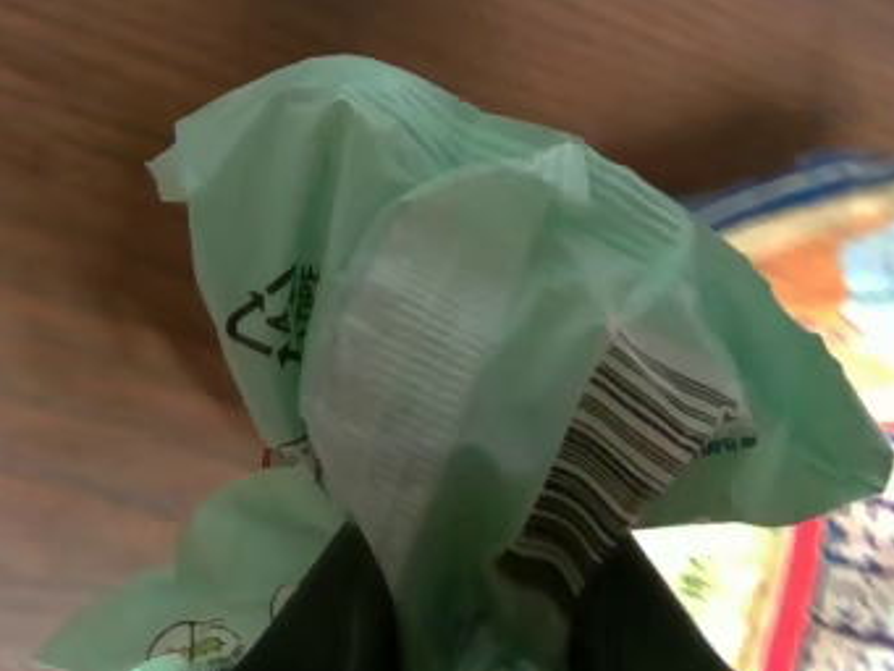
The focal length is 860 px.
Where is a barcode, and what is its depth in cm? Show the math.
Position in the image: (648, 420)
Edges: (551, 597), (679, 371)
Size in the image = √((679 − 551)² + (597 − 371)²) = 260 px
Physical size ≈ 2.2 cm
Distance from the camera = focal length × physical size / size in the image = 860 × 2.2 / 260 = 7.3 cm
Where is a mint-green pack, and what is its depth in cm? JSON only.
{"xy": [530, 370], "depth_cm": 7.3}
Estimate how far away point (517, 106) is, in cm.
22.8
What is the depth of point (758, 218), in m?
0.203
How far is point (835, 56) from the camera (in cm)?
28.6
